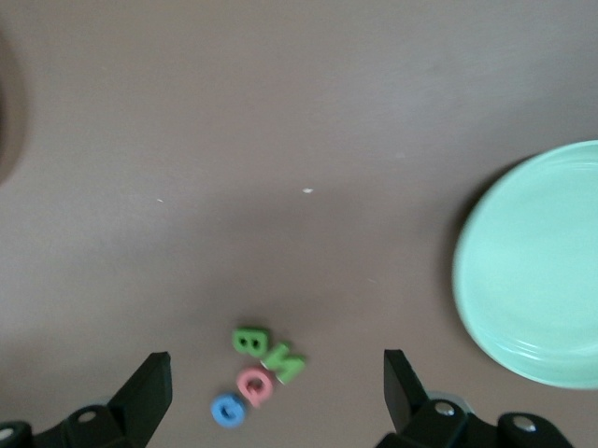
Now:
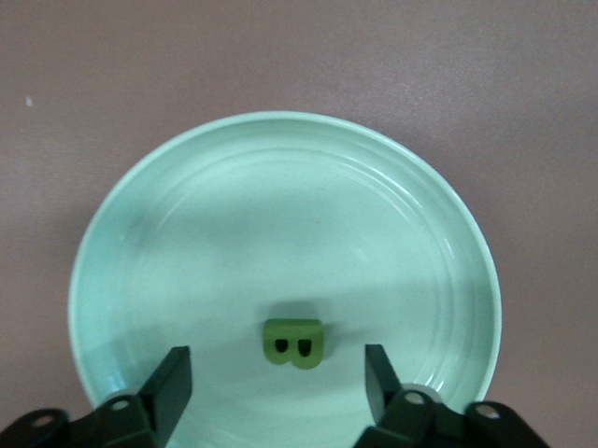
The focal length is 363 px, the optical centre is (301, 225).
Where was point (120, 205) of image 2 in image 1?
[483, 207]
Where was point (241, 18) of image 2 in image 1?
[533, 86]
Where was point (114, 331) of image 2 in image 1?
[469, 285]
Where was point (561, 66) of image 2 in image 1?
out of view
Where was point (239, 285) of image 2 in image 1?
[539, 247]
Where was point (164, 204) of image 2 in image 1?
[495, 204]
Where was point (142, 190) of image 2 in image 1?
[493, 197]
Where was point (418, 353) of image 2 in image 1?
out of view
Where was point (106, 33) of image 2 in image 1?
[448, 107]
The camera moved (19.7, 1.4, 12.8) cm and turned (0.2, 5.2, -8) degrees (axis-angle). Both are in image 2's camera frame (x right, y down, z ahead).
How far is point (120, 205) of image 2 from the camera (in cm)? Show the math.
Same point in image 1: (483, 207)
Lens distortion: small
With the camera's turn undone = (483, 207) rotated by (-0.2, -5.2, 8) degrees = (444, 231)
Parallax in x = 444 - 120 = 324 px
Pixels from centre = 444 - 301 = 143 px
Depth = (focal length * move right - pixels from centre * move ahead) / parallax = (363 * 19.7 - 143 * 12.8) / 324 = (7151.1 - 1830.4) / 324 = 5320.7 / 324 = 16.4 cm
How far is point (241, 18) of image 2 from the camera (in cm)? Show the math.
Same point in image 1: (533, 86)
Lens distortion: small
With the camera's turn undone = (533, 86) rotated by (-0.2, -5.2, 8) degrees = (505, 124)
Parallax in x = 505 - 241 = 264 px
Pixels from centre = 505 - 301 = 204 px
Depth = (focal length * move right - pixels from centre * move ahead) / parallax = (363 * 19.7 - 204 * 12.8) / 264 = (7151.1 - 2611.2) / 264 = 4539.9 / 264 = 17.2 cm
